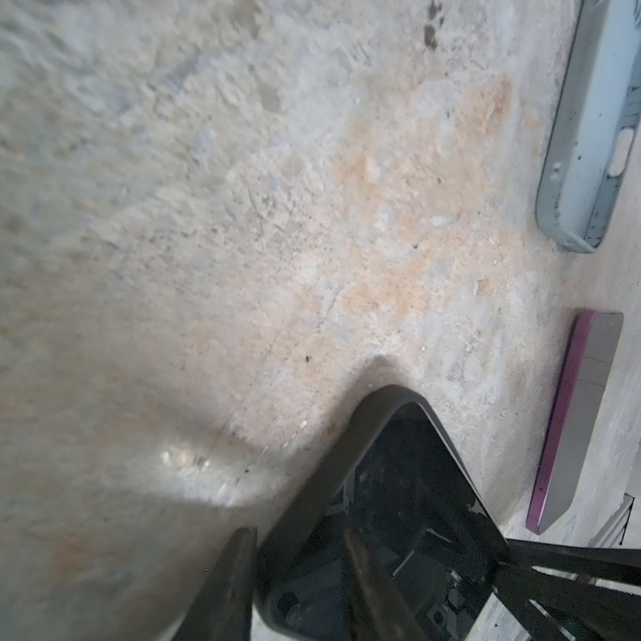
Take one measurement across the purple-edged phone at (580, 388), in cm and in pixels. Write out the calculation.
Physical size ≈ 14.8 cm
Edges: (542, 532), (602, 311)
Apparent size = √((602 − 542)² + (532 − 311)²) = 229 px
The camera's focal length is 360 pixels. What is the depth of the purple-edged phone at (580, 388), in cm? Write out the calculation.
Depth = focal length × physical size / apparent size = 360 × 14.8 / 229 = 23.3 cm
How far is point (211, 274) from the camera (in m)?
0.076
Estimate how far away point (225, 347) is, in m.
0.082
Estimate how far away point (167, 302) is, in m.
0.072
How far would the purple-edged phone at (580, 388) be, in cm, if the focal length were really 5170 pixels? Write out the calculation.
Depth = focal length × physical size / apparent size = 5170 × 14.8 / 229 = 334.1 cm
